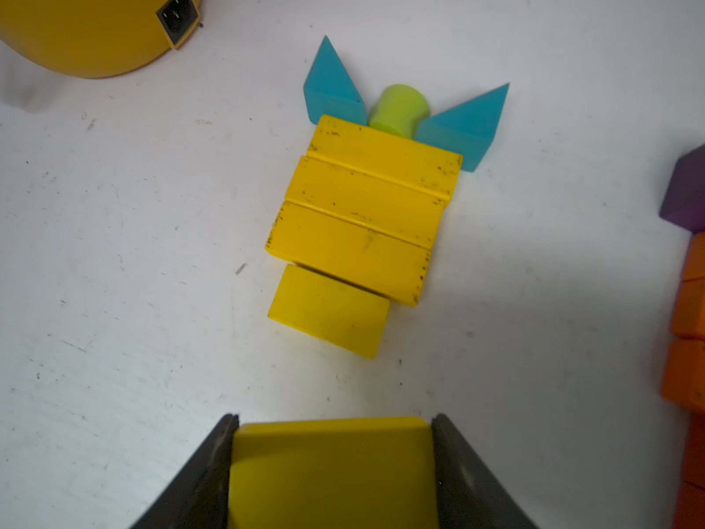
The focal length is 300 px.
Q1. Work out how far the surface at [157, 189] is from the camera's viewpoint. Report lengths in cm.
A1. 19.1

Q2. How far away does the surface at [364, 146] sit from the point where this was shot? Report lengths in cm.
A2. 18.1

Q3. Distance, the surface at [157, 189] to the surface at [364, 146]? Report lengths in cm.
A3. 14.0

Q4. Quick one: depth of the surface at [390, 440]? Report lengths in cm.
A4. 8.1

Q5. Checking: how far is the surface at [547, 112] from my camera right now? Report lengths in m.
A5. 0.205

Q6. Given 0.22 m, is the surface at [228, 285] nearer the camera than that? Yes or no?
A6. yes

